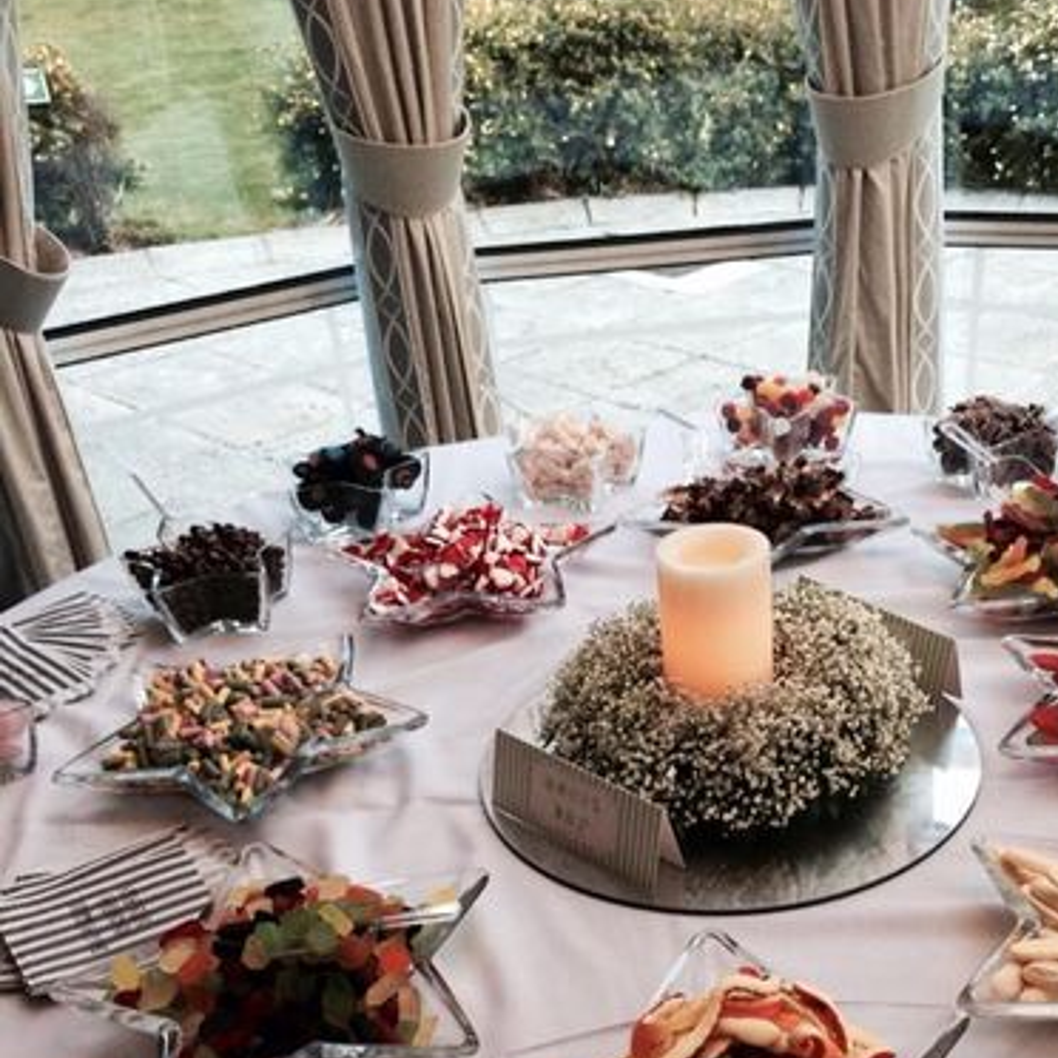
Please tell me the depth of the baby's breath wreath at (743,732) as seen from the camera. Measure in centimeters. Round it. 140 cm
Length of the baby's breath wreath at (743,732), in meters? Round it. 0.24 m
